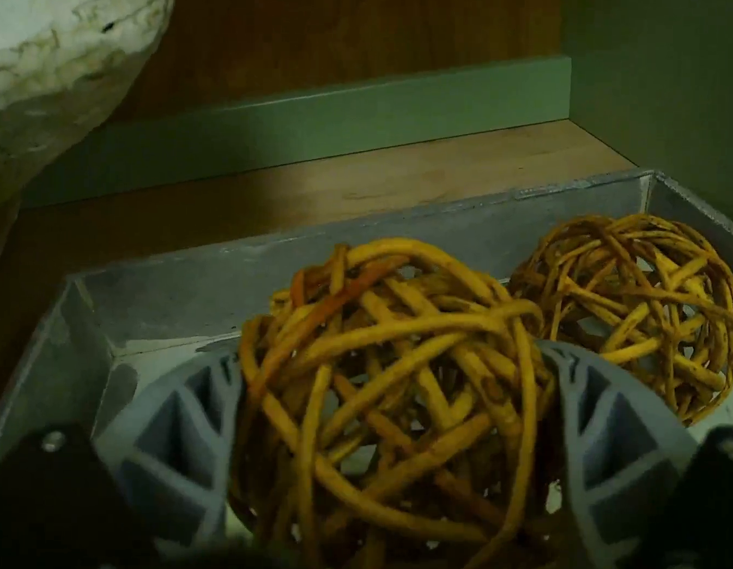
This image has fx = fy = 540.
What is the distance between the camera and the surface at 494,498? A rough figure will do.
10cm

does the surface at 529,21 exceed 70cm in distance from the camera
no

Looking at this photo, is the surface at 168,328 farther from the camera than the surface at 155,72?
no

